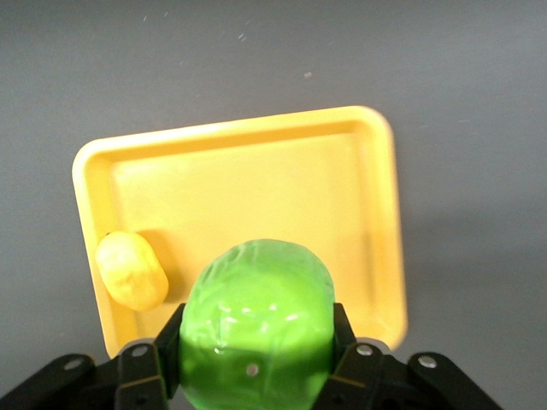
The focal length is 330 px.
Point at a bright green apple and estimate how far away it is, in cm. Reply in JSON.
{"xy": [256, 325], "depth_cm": 11.3}
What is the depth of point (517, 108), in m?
0.344
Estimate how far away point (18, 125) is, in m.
0.366
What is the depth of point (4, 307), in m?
0.392
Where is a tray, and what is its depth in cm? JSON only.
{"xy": [359, 196], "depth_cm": 36.0}
